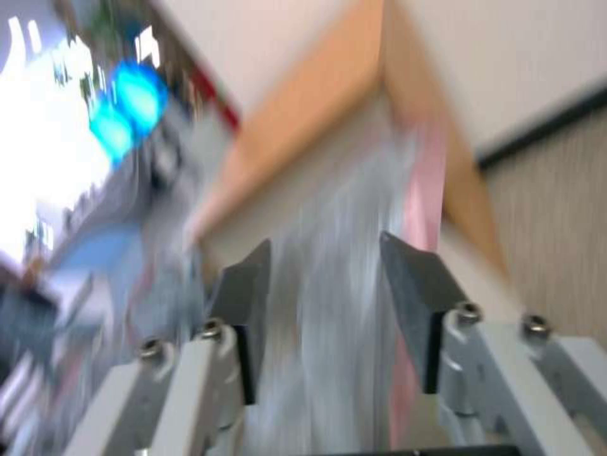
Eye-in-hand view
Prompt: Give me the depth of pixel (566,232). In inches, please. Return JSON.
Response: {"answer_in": 22.3}

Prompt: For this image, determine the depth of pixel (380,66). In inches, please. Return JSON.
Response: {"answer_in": 12.6}

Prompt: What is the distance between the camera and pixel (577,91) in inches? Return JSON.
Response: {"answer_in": 24.9}

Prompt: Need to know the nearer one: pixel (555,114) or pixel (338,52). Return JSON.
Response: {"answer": "pixel (338,52)"}

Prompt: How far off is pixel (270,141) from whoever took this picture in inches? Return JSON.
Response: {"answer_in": 19.8}

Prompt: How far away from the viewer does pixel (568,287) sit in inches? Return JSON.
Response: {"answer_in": 20.4}

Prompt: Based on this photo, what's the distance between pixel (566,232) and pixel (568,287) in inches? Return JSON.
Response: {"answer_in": 3.7}

